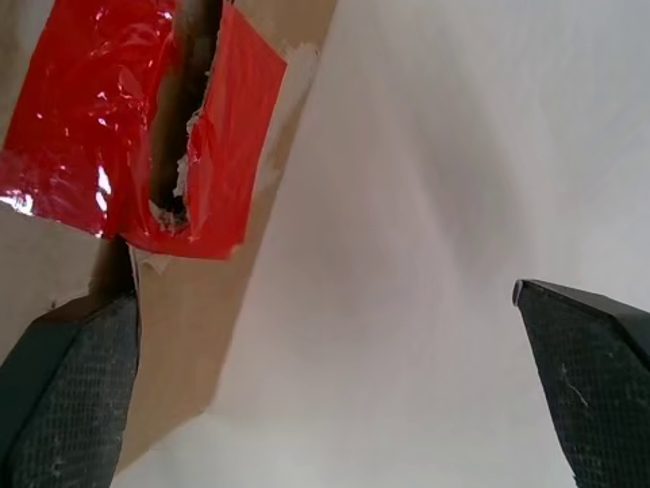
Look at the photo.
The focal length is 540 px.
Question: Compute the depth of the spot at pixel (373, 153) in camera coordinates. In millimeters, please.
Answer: 142

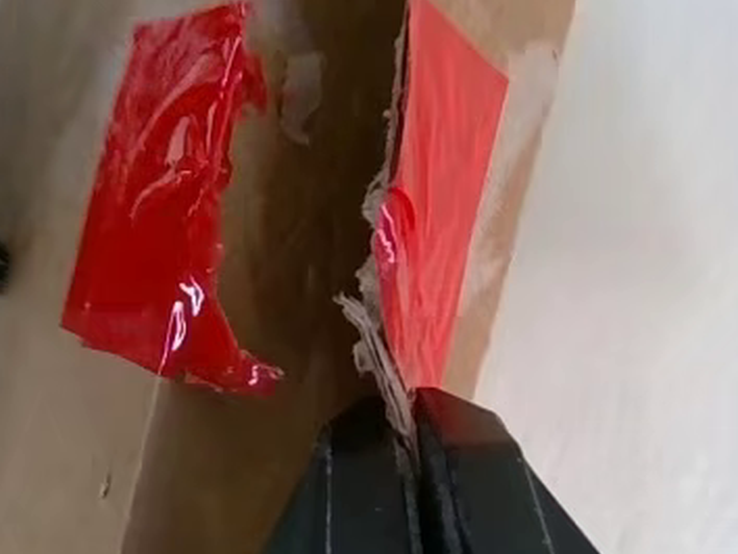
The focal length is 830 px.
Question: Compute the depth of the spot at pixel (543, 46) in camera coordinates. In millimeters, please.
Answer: 146

